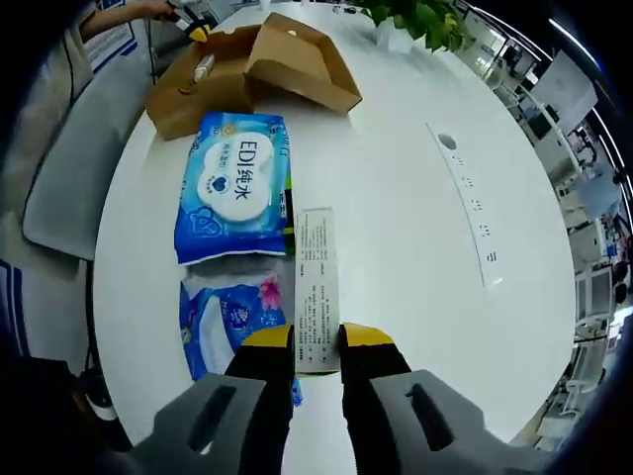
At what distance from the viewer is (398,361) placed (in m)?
0.069

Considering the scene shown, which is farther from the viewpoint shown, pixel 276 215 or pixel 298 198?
pixel 298 198

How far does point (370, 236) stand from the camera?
0.223 m

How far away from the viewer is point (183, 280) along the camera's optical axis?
167 mm

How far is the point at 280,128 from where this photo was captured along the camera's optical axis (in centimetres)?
21.5

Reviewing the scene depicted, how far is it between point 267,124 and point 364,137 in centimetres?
13.7

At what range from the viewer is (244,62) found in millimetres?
188

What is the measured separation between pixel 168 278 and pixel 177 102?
0.735 ft

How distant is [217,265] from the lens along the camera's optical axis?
0.197 m

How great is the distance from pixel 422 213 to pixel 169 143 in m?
0.383

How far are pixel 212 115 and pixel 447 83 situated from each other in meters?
0.621

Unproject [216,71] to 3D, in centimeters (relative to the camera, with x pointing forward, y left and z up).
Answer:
(17.7, 12.6, 20.1)

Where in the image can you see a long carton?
(316, 287)

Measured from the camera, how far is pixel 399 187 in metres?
0.247

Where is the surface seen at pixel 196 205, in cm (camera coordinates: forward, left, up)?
(16.8, 11.1, 2.6)

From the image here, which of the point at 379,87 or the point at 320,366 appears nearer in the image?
the point at 320,366

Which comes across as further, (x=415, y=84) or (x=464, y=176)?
(x=415, y=84)

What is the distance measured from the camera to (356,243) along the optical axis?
21.9 cm

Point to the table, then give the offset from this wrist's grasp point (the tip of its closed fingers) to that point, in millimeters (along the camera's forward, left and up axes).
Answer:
[415,218], offset (108, -109, 74)
